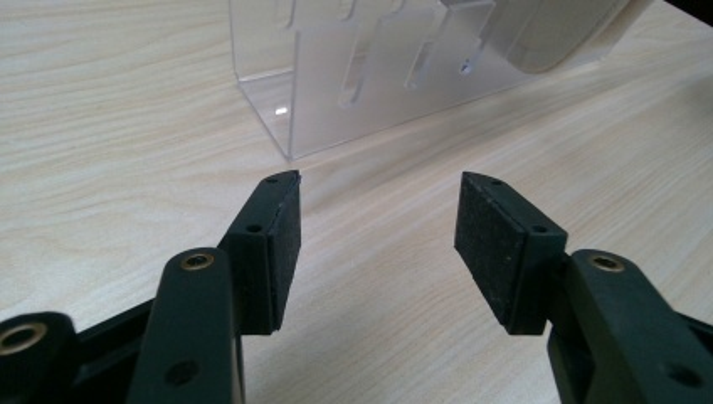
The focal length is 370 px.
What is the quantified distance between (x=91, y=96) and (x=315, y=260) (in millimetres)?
144

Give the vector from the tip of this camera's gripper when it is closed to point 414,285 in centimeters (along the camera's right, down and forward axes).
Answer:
(1.5, 3.3, 4.4)

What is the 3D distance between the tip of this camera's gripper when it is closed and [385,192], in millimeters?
72

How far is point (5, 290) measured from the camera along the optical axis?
0.12 m

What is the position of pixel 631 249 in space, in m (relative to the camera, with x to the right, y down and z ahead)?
(0.145, 0.025, 0.191)

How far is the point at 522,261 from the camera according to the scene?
78mm

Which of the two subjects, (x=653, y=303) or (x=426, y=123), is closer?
(x=653, y=303)

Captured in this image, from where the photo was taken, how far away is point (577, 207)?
0.20m

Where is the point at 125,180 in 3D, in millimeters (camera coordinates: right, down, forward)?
(-101, -9, 159)

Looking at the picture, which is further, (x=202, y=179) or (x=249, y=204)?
(x=202, y=179)

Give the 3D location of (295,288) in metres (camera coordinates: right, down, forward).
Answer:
(-0.024, 0.034, 0.145)

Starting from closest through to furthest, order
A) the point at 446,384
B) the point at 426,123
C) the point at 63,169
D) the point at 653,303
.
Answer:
1. the point at 653,303
2. the point at 446,384
3. the point at 63,169
4. the point at 426,123

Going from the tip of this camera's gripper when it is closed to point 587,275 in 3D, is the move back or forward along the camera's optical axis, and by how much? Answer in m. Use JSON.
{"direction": "back", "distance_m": 0.044}

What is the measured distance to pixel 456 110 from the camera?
0.766 ft

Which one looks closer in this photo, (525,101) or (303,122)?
(303,122)

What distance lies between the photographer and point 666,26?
15.14 inches

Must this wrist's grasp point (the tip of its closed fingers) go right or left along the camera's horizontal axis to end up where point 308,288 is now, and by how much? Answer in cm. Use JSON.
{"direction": "left", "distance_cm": 2.9}

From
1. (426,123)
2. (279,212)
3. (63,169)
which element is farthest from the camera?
(426,123)

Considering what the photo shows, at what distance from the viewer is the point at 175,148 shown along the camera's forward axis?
17.4cm

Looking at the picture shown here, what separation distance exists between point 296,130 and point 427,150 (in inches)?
3.11

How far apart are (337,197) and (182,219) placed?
68 mm

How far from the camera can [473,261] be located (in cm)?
9.9

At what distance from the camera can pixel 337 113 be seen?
0.564 ft

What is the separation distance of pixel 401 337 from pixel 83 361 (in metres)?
0.11

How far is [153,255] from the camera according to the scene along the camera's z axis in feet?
0.47

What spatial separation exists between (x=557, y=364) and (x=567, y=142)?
20.5 cm

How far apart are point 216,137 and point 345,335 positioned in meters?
0.12
